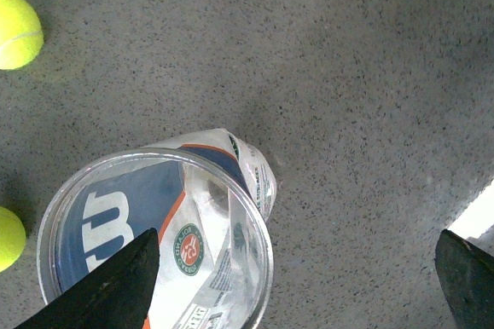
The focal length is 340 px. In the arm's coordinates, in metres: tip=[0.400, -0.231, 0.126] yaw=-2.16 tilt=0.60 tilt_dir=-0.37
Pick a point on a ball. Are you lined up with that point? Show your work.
Ball: at (15, 25)
Going straight down, the gripper lands at: (301, 209)
Offset right in the picture ≈ -0.240 m
Offset up in the picture ≈ 0.151 m
Picture right, in the arm's axes = (cos(yaw), sin(yaw)) = (cos(-2.16), sin(-2.16)) = (-0.556, -0.831)
Picture up, in the arm's axes = (-sin(yaw), cos(yaw)) = (0.831, -0.556)
Move = offset right · picture right + offset up · picture up = -0.240 · (-0.556, -0.831) + 0.151 · (0.831, -0.556) = (0.259, 0.115) m
Goal = tip + move = (0.400, -0.231) + (0.259, 0.115) = (0.659, -0.116) m
Length of the move = √(0.259² + 0.115²) = 0.283 m
Lined up (within 0.02 m)? 0.283 ≥ 0.02, so no
